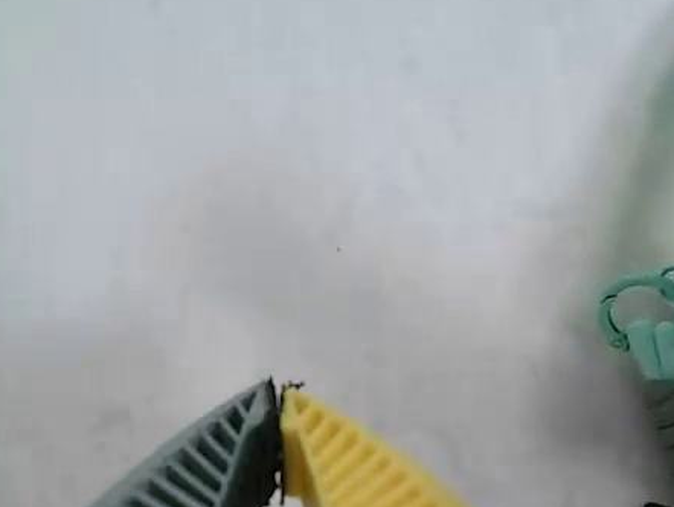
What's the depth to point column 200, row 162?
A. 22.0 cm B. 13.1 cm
A. 22.0 cm
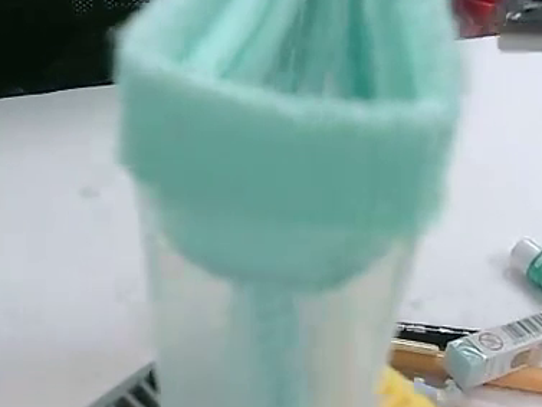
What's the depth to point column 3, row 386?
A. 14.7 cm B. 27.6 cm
B. 27.6 cm
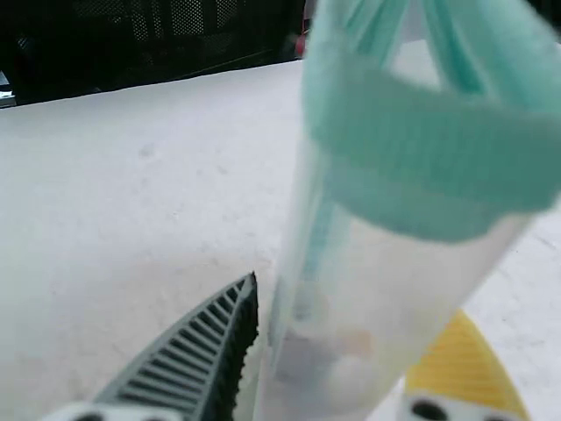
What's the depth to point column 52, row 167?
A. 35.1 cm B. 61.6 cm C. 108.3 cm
A. 35.1 cm
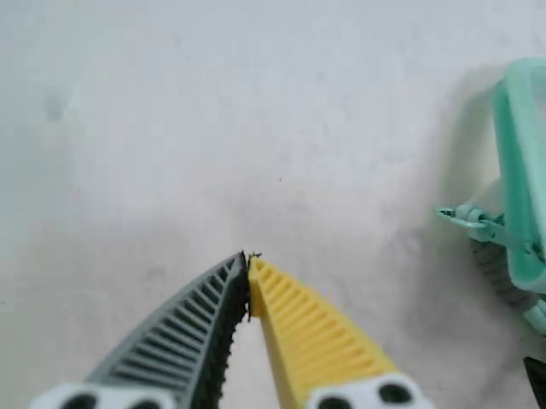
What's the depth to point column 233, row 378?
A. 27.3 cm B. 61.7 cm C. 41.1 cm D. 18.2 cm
D. 18.2 cm
